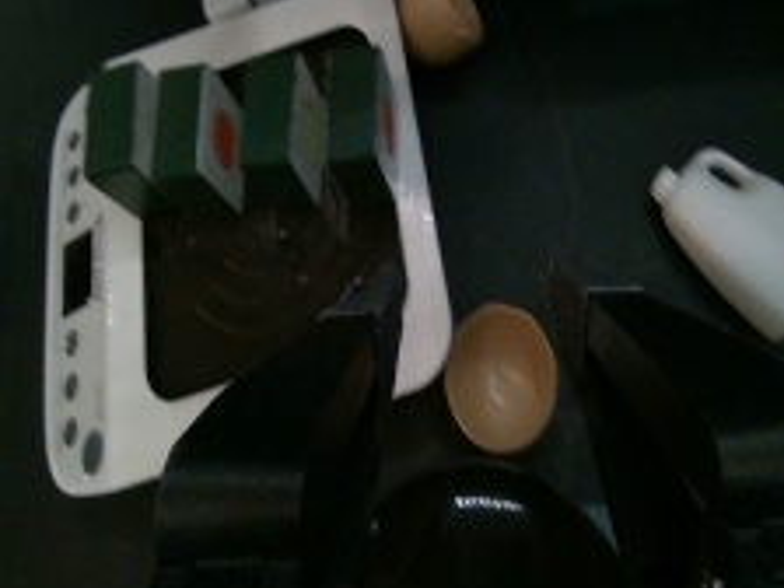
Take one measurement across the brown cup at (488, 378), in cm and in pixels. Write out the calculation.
Physical span ≈ 4.4 cm
Edge pixels: (446, 378), (558, 378)
Apparent span = 558 - 446 = 112 px
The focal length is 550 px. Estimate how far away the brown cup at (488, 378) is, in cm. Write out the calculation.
Depth = focal length * physical span / apparent span = 550 * 4.4 / 112 = 21.6 cm
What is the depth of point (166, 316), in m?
0.24
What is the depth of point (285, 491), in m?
0.07
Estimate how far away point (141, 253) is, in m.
0.25
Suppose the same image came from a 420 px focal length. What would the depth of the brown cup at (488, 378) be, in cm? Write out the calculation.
Depth = focal length * physical span / apparent span = 420 * 4.4 / 112 = 16.5 cm
